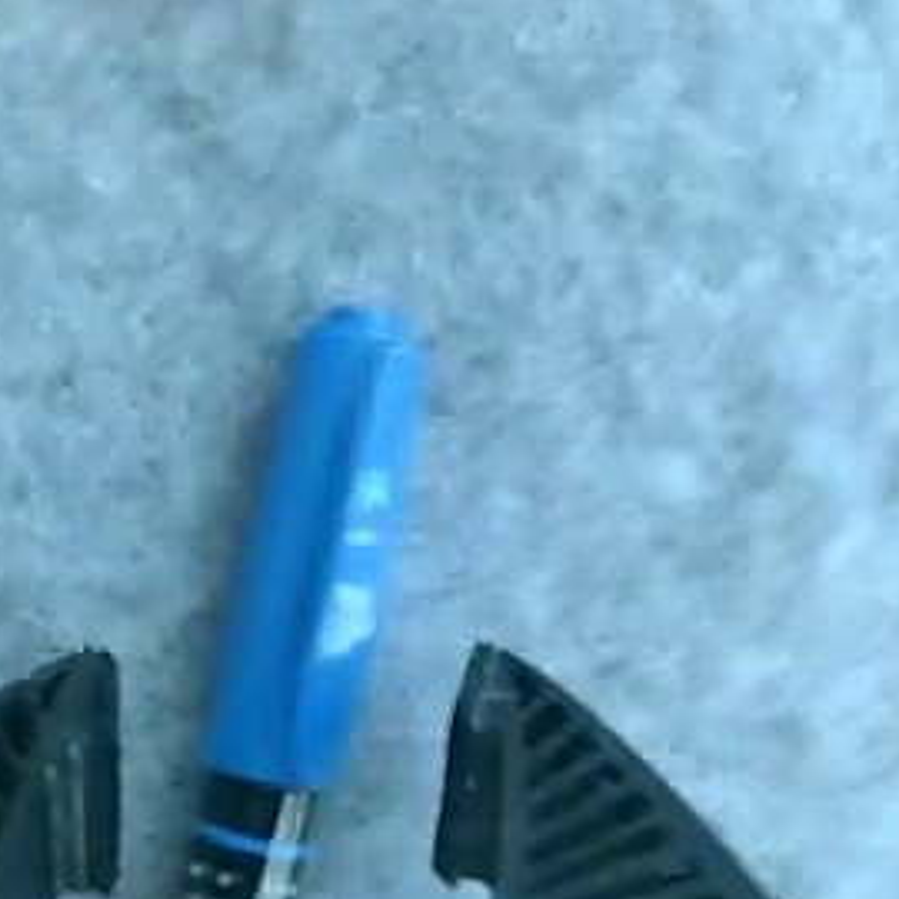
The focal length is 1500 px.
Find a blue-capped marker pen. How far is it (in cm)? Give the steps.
Position in the image: (304, 620)
Opposite edges: (206, 752), (329, 779)
Size in the image = sqrt((329 - 206)^2 + (779 - 752)^2) = 126 px
Real size: about 1.1 cm
Distance = focal length * real size / size in the image = 1500 * 1.1 / 126 = 13.1 cm
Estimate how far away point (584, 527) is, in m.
0.134
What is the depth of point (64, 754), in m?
0.113
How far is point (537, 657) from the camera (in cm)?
13.3
